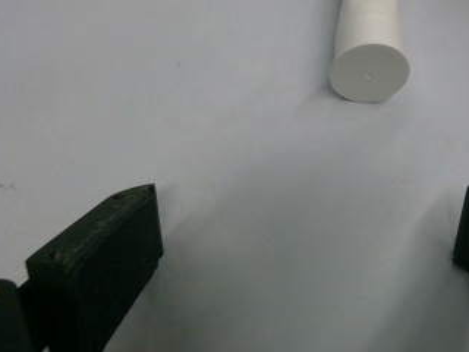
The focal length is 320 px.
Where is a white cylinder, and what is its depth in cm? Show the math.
Location: (370, 71)
Edges: (334, 50), (402, 50)
Span in pixels = 402 - 334 = 68 px
Real span ≈ 2.2 cm
Distance from the camera = focal length × real span / span in pixels = 320 × 2.2 / 68 = 10.4 cm
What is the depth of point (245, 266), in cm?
9.8
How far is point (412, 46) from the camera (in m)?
0.139
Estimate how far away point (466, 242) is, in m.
0.084
